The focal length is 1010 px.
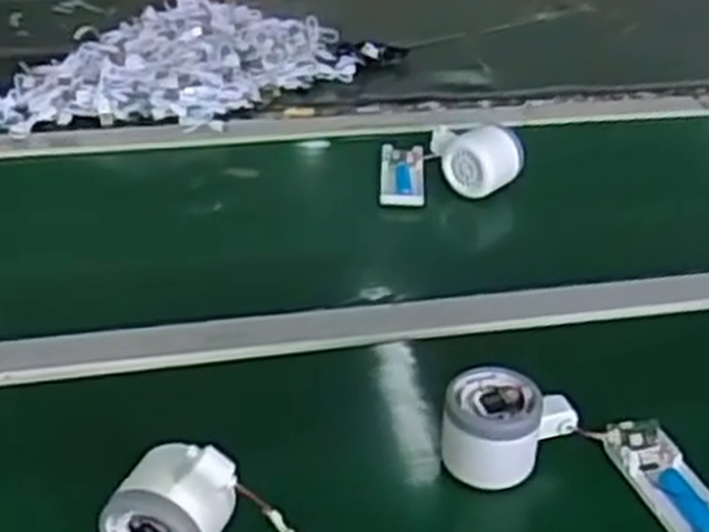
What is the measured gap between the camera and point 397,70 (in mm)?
1186

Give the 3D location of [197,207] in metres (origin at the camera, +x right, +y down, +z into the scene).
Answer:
(-0.141, -0.053, 0.914)

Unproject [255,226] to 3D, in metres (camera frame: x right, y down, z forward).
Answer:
(-0.087, -0.035, 0.899)

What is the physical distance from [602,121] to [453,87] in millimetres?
180

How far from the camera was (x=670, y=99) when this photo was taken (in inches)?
43.46

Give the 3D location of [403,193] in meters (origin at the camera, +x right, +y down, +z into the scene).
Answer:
(0.044, -0.065, 0.907)

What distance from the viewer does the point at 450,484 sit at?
24.43 inches

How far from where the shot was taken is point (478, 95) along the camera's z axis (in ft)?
3.739

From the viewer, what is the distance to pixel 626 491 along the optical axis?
0.610 m

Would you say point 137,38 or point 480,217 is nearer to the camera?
point 480,217

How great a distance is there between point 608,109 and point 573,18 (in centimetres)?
26.2

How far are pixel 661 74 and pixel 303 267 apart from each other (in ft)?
1.805

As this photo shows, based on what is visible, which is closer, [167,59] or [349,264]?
[349,264]

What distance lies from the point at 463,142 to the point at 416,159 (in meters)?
0.068

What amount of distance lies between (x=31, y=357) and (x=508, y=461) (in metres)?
0.331

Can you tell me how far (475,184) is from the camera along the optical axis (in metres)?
0.899

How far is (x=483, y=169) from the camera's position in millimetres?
892

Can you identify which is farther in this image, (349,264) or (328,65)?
(328,65)

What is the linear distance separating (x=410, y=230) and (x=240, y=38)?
337mm

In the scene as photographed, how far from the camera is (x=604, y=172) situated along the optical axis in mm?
1113

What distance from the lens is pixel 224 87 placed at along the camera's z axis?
41.22 inches

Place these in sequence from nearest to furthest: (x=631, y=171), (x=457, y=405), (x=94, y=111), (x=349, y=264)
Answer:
(x=457, y=405), (x=349, y=264), (x=94, y=111), (x=631, y=171)

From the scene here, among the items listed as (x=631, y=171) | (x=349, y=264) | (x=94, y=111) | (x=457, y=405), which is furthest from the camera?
(x=631, y=171)
